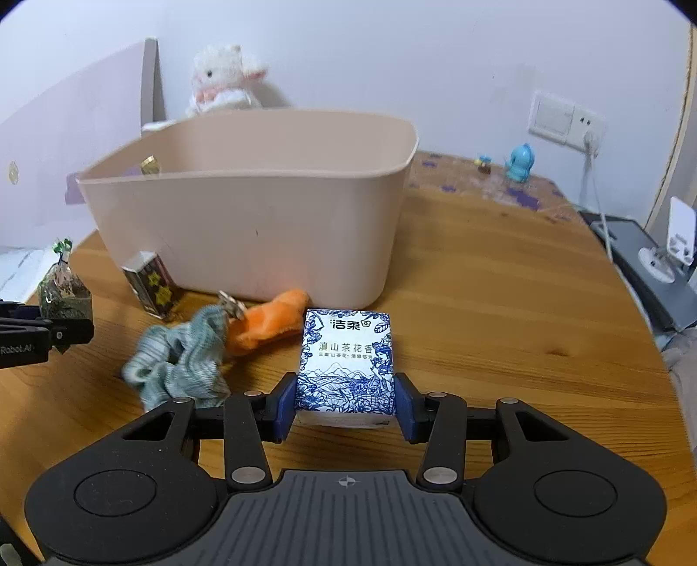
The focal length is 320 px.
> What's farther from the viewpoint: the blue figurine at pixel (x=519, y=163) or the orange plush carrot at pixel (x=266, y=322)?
The blue figurine.
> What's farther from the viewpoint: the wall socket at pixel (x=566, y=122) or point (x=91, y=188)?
The wall socket at pixel (x=566, y=122).
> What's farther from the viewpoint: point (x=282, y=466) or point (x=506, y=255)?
Point (x=506, y=255).
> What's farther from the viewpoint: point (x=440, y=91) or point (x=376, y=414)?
Point (x=440, y=91).
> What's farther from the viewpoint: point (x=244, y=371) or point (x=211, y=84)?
Point (x=211, y=84).
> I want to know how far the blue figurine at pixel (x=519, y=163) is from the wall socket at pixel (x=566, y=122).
0.163 meters.
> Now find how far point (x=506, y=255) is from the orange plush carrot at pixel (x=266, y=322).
0.258 meters.
